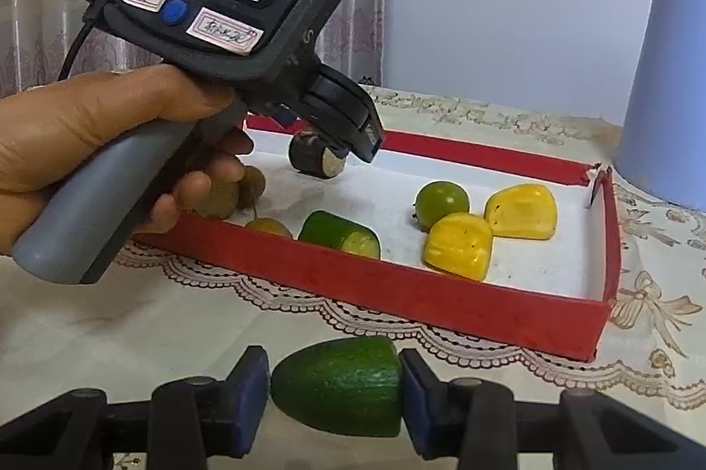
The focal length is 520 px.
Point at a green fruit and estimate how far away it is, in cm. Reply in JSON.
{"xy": [333, 386], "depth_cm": 13.0}
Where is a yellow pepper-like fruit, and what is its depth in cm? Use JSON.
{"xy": [461, 241], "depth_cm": 28.9}
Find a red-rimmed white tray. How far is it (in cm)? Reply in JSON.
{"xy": [542, 276], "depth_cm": 29.0}
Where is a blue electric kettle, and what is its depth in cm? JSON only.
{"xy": [693, 143], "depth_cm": 37.9}
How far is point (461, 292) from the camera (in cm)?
23.7
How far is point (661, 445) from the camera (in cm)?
6.4
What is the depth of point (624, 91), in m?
1.005
